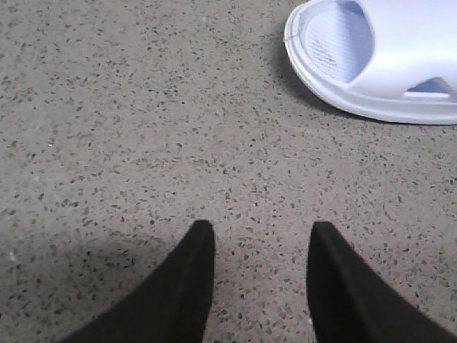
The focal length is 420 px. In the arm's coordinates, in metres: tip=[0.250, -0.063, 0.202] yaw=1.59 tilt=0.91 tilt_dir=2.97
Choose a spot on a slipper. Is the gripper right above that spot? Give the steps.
Slipper: pixel (415, 56)
Where the gripper would land: (208, 301)
Error right in the picture ≈ 0.105 m
Error up in the picture ≈ 0.137 m
Picture right, in the arm's axes = (cos(yaw), sin(yaw)) = (cos(1.59), sin(1.59)) = (-0.019, 1.000)
Picture up, in the arm's axes = (-sin(yaw), cos(yaw)) = (-1.000, -0.019)
Move = error right × picture right + error up × picture up = 0.105 × (-0.019, 1.000) + 0.137 × (-1.000, -0.019) = (-0.139, 0.102) m
Target = tip + move = (0.250, -0.063) + (-0.139, 0.102) = (0.111, 0.039) m
Distance to move = √((-0.139)² + 0.102²) = 0.172 m
Lined up (within 0.02 m)? 0.172 ≥ 0.02, so no
